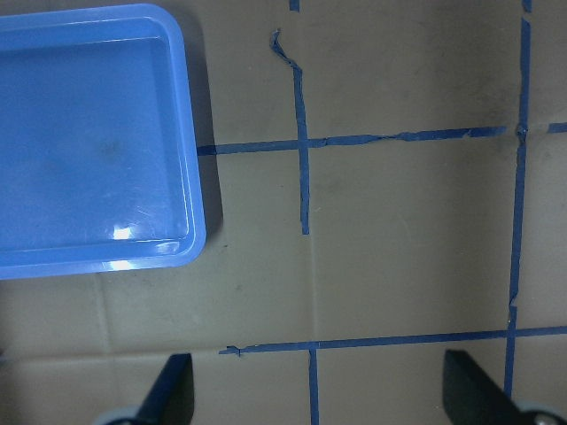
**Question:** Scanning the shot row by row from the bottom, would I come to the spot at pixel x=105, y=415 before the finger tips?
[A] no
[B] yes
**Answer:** B

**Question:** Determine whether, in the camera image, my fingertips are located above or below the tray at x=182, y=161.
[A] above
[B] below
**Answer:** B

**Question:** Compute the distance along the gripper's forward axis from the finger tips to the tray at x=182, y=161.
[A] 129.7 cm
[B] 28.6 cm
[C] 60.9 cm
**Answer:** B

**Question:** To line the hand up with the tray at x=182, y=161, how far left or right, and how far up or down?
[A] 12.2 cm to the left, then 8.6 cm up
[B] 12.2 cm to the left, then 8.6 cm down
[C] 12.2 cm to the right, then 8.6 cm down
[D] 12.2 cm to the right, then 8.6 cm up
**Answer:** A

